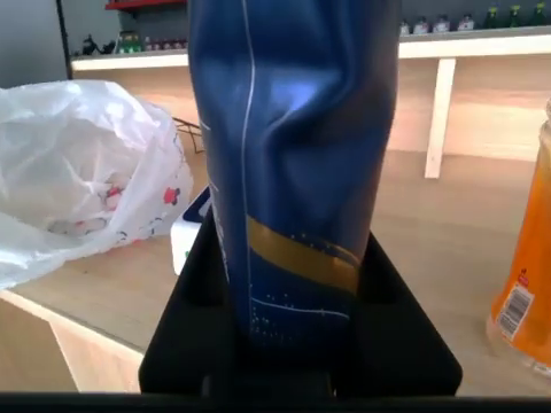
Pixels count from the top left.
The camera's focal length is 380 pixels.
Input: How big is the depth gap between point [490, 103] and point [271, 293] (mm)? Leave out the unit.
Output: 455
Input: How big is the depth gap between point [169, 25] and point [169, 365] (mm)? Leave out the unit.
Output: 2075
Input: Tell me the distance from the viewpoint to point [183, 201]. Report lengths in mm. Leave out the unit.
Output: 461
